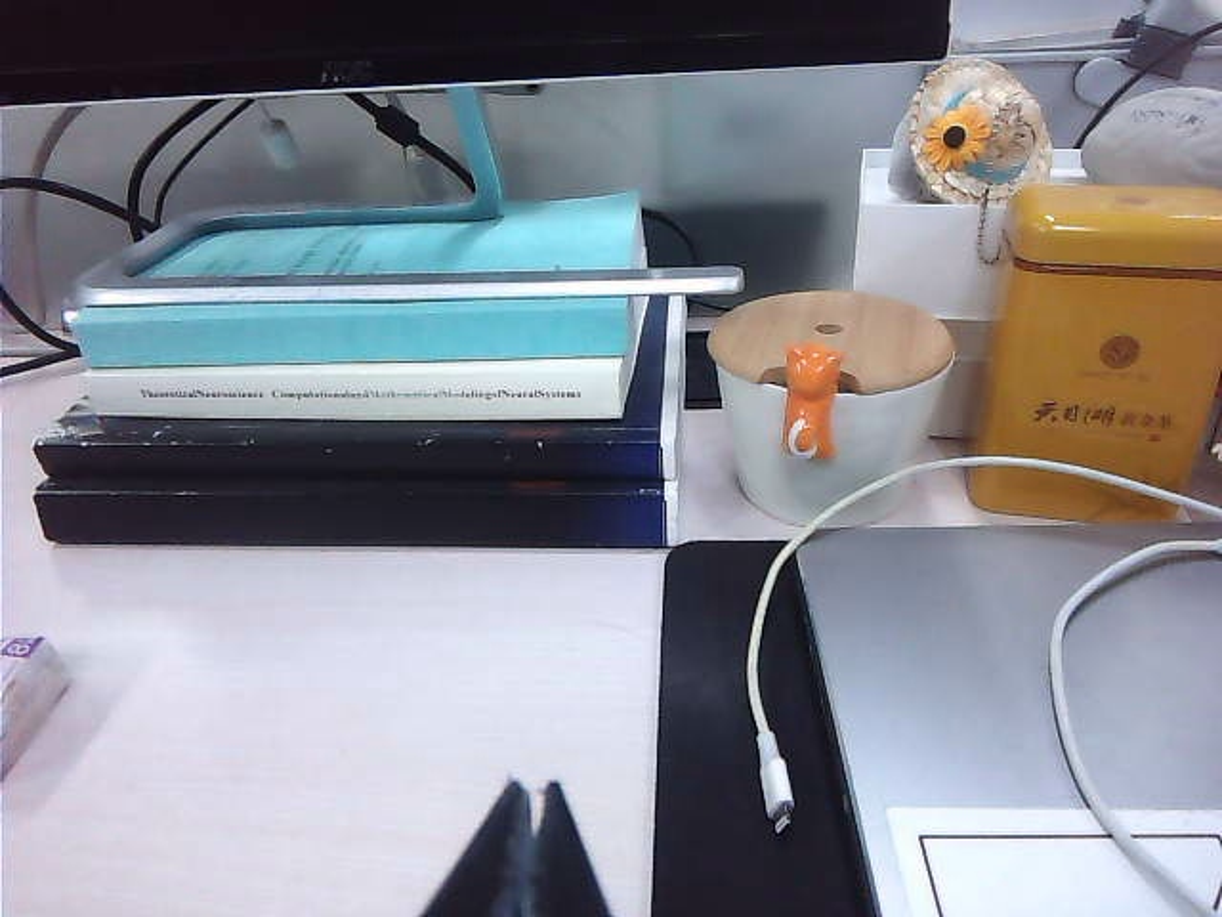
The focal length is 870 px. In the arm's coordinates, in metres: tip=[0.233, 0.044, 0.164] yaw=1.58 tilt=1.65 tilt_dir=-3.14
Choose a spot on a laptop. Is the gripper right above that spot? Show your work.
Laptop: at (1012, 707)
Going straight down, the gripper lands: below the picture
Gap right in the picture ~ 0.119 m
Gap up in the picture ~ 0.136 m
Picture right, in the arm's axes = (cos(yaw), sin(yaw)) = (cos(1.58), sin(1.58)) = (-0.009, 1.000)
Picture up, in the arm's axes = (-sin(yaw), cos(yaw)) = (-1.000, -0.009)
Move = gap right * picture right + gap up * picture up = 0.119 * (-0.009, 1.000) + 0.136 * (-1.000, -0.009) = (-0.137, 0.118) m
New position = tip + move = (0.233, 0.044) + (-0.137, 0.118) = (0.096, 0.162) m
Distance to move = sqrt((-0.137)**2 + 0.118**2) = 0.181 m
Lined up (within 0.02 m)? 0.181 >= 0.02, so no
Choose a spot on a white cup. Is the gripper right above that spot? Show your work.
White cup: at (829, 405)
Going straight down, the gripper lands: below the picture
Gap right in the picture ~ 0.081 m
Gap up in the picture ~ 0.241 m
Picture right, in the arm's axes = (cos(yaw), sin(yaw)) = (cos(1.58), sin(1.58)) = (-0.009, 1.000)
Picture up, in the arm's axes = (-sin(yaw), cos(yaw)) = (-1.000, -0.009)
Move = gap right * picture right + gap up * picture up = 0.081 * (-0.009, 1.000) + 0.241 * (-1.000, -0.009) = (-0.242, 0.079) m
New position = tip + move = (0.233, 0.044) + (-0.242, 0.079) = (-0.009, 0.123) m
Distance to move = sqrt((-0.242)**2 + 0.079**2) = 0.255 m
Lined up (within 0.02 m)? 0.255 >= 0.02, so no
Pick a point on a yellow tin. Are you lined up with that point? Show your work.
Yellow tin: at (1112, 344)
Going straight down, the gripper lands: below the picture
Gap right in the picture ~ 0.195 m
Gap up in the picture ~ 0.263 m
Picture right, in the arm's axes = (cos(yaw), sin(yaw)) = (cos(1.58), sin(1.58)) = (-0.009, 1.000)
Picture up, in the arm's axes = (-sin(yaw), cos(yaw)) = (-1.000, -0.009)
Move = gap right * picture right + gap up * picture up = 0.195 * (-0.009, 1.000) + 0.263 * (-1.000, -0.009) = (-0.265, 0.193) m
New position = tip + move = (0.233, 0.044) + (-0.265, 0.193) = (-0.032, 0.237) m
Distance to move = sqrt((-0.265)**2 + 0.193**2) = 0.328 m
Lined up (within 0.02 m)? 0.328 >= 0.02, so no
